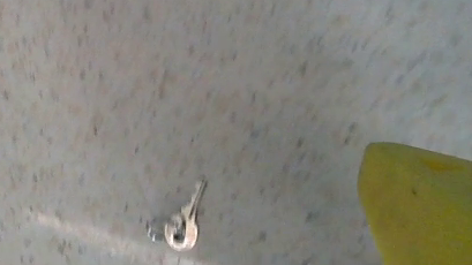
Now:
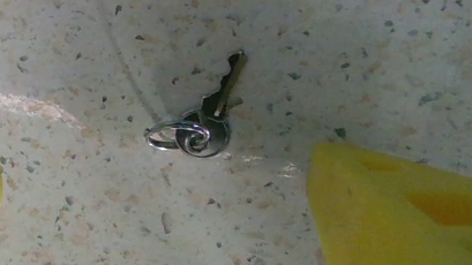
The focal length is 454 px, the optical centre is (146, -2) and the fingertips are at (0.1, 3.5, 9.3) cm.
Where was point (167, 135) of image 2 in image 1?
[160, 229]
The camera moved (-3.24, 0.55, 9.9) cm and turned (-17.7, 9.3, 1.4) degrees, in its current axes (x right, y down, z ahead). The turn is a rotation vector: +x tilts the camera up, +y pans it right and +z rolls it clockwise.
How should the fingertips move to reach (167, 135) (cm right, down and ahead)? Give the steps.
Match in image 1: (160, 229)
Lens distortion: small
Without the rotation = (160, 229) rotated by (17.7, -9.3, -1.4) degrees = (91, 73)
Disparity in x = 91 - 167 = -76 px
Pixels from centre = 91 - 146 = -55 px
Depth = (focal length · move right - pixels from centre · move ahead) / disparity = (454 · (-3.24) - (-55) · 9.9) / (-76) = (-1470.96 - (-544.5)) / (-76) = -926.46 / (-76) = 12.2 cm
Right of the camera = (x - centre x) · depth / focal length = (167 - 146) · 12.2 / 454 = 0.6 cm
Down from the camera = (y - centre y) · depth / focal length = (135 - (-2)) · 12.2 / 454 = 3.7 cm
From the fingertips = (right, down, depth) - fingertips = (0.6, 3.7, 12.2) - (0.1, 3.5, 9.3) = (0.5, 0.2, 2.9) cm
Would closing now pinch that exact spot? no
